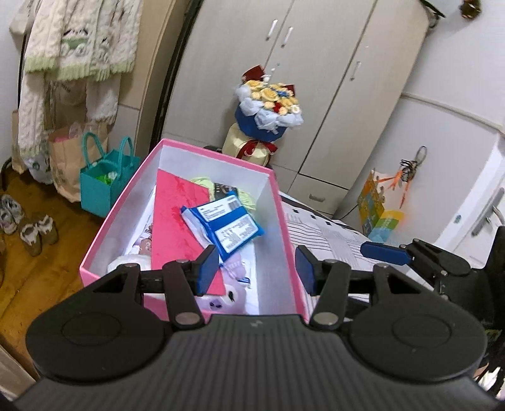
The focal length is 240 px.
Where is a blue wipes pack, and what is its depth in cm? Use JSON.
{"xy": [221, 223], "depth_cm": 30.3}
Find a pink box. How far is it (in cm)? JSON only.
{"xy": [279, 286], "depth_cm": 26.2}
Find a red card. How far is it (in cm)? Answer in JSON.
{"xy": [174, 242], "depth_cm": 25.4}
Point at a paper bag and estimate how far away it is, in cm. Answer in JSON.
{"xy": [67, 162], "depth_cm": 78.5}
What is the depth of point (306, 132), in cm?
108.5
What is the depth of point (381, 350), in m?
0.043
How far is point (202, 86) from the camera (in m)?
0.930
